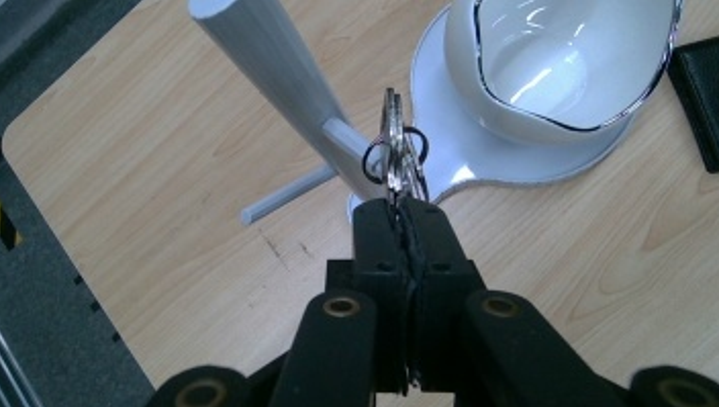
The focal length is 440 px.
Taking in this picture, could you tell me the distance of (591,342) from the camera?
30.7cm

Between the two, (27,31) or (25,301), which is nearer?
(25,301)

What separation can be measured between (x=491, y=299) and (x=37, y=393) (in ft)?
4.344

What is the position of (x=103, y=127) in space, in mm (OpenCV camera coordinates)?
(-241, -71, 410)

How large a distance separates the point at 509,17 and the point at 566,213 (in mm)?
147

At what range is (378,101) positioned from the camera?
369mm

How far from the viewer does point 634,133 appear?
0.330 meters

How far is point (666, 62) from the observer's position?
26.7 cm

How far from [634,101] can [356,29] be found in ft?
0.730

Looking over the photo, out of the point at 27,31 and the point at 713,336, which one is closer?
the point at 713,336

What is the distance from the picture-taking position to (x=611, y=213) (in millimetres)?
322

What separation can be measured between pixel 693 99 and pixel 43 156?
0.547m

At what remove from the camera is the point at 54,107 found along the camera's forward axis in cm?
42.4

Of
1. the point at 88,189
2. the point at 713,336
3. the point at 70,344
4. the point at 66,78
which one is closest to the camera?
the point at 713,336

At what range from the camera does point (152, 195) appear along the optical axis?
0.387m

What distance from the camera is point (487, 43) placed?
0.330m

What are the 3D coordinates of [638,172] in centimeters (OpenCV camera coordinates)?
(20.2, -2.2, 32.4)

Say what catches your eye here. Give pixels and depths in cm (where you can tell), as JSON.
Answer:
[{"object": "side peg", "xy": [344, 138], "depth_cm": 16.1}, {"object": "post", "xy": [268, 50]}, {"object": "bowl", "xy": [572, 50], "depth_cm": 33.2}]
